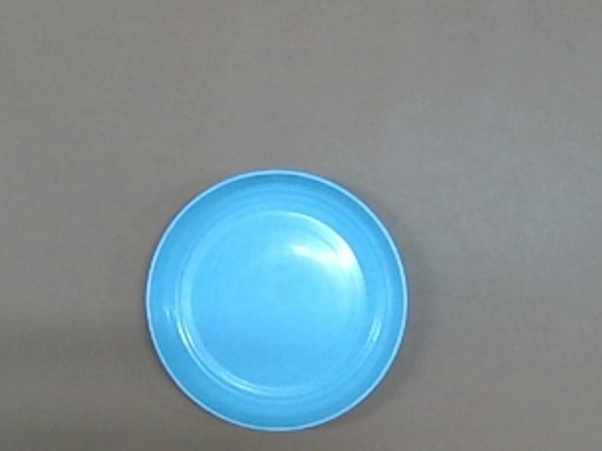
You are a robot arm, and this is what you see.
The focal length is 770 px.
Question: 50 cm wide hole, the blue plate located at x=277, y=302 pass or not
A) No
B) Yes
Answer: B) Yes

